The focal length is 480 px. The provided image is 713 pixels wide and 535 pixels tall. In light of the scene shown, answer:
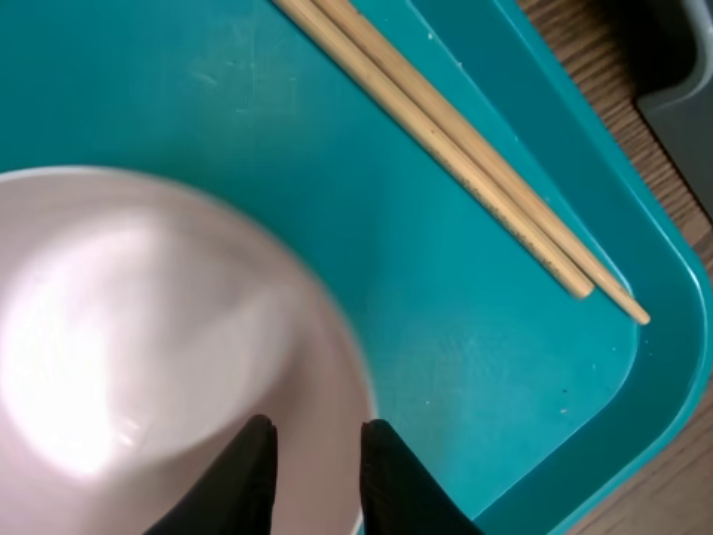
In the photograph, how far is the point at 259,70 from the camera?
0.450ft

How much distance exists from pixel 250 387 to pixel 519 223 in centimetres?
9.8

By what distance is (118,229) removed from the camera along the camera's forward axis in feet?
0.430

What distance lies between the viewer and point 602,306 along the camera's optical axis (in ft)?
0.557

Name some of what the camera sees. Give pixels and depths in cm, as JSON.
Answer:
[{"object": "teal tray", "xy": [496, 370], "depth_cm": 16.8}, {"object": "pale pink bowl", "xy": [98, 342], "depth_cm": 13.4}]

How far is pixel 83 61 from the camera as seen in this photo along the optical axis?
0.129 m

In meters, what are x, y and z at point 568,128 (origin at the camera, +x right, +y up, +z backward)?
(0.062, 0.041, -0.146)

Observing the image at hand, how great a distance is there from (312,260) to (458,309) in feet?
0.167

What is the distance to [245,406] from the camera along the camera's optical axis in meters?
0.146

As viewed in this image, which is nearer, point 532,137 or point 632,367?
point 532,137

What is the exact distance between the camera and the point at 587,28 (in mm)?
150

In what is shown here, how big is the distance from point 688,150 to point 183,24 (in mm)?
156

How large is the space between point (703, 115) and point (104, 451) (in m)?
0.199

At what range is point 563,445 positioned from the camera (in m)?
0.177

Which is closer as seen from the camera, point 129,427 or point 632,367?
point 129,427

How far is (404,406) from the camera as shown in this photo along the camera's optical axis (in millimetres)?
165

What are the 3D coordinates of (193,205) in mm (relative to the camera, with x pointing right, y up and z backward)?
(-47, 18, -137)

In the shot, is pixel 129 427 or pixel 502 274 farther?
pixel 502 274
